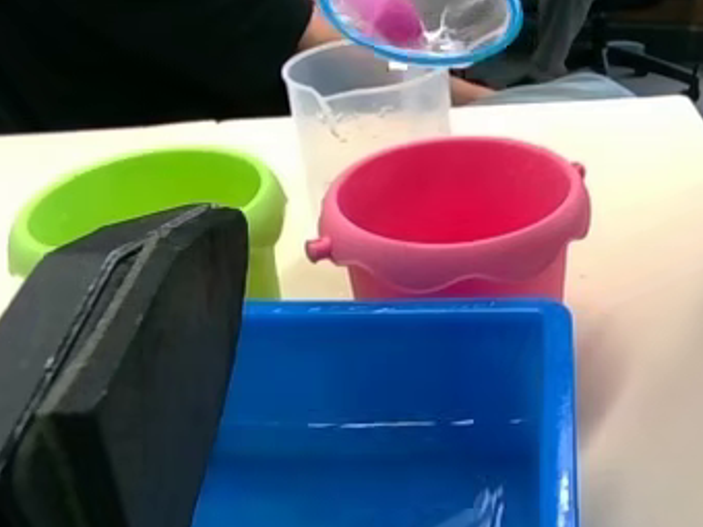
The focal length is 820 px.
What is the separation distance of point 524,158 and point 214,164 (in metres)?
0.15

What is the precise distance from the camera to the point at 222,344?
0.09 meters

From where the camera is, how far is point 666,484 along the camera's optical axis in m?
0.31

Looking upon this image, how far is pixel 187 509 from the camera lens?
8.1 centimetres

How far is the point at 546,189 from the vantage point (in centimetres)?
37.0

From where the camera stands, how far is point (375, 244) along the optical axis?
12.72 inches

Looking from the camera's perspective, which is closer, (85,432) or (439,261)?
(85,432)

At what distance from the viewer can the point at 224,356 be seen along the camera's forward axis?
0.304 feet

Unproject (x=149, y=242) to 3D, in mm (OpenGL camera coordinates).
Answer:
(-18, 2, -78)

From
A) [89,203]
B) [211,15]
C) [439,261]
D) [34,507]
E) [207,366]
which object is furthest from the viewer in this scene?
[211,15]

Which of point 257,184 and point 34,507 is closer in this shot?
point 34,507

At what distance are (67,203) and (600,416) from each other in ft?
0.87

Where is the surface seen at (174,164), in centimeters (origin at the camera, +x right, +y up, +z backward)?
(-8.7, 4.9, -42.1)

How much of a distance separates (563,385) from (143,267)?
0.658 feet

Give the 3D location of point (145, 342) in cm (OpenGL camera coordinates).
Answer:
(-1.7, -0.6, -6.9)

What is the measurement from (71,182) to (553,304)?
0.788ft

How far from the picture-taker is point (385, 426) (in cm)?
31.6

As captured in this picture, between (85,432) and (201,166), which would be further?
(201,166)

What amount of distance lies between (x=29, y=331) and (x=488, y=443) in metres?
0.26

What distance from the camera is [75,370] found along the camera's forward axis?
6.4 cm

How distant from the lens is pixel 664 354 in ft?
1.24

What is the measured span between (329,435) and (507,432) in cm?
7.1

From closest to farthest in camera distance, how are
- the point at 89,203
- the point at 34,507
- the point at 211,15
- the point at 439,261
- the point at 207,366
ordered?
the point at 34,507 → the point at 207,366 → the point at 439,261 → the point at 89,203 → the point at 211,15
